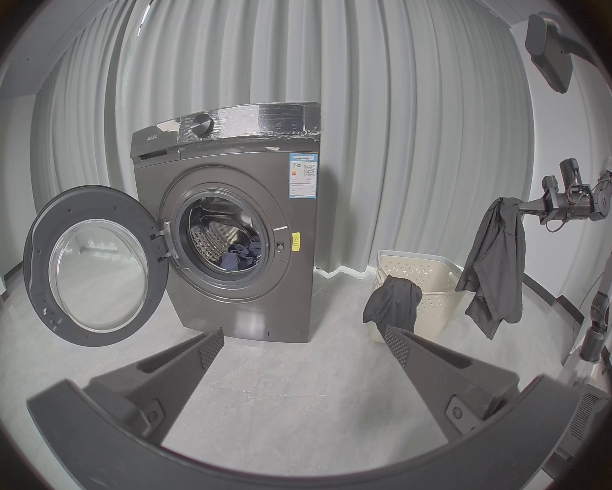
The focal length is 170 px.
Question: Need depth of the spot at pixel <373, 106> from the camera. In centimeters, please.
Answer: Approx. 78.3 cm.

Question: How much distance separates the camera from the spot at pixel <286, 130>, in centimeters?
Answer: Approx. 35.8 cm.

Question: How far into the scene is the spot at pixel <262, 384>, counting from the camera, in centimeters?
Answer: Approx. 51.7 cm.

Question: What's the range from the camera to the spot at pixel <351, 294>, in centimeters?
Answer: Approx. 101.6 cm.

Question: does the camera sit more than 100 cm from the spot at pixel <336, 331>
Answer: No.

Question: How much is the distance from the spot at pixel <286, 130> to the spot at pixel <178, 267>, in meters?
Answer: Approx. 0.579 m.

